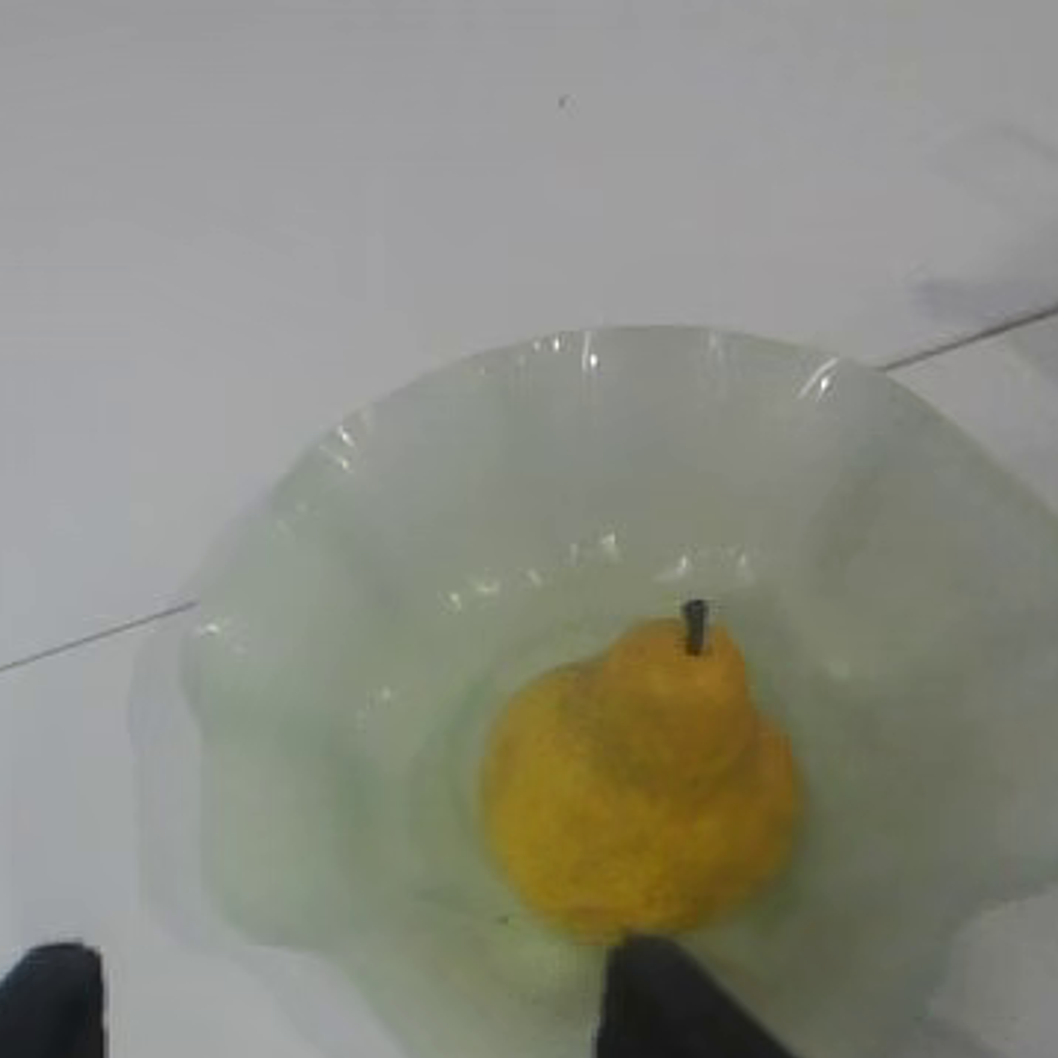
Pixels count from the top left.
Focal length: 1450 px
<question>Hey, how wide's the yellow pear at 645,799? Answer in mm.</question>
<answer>70</answer>
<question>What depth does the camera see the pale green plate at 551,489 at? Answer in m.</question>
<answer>0.421</answer>
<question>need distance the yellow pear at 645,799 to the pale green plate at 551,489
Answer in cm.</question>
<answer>12.9</answer>
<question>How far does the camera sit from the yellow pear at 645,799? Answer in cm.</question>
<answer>32.0</answer>
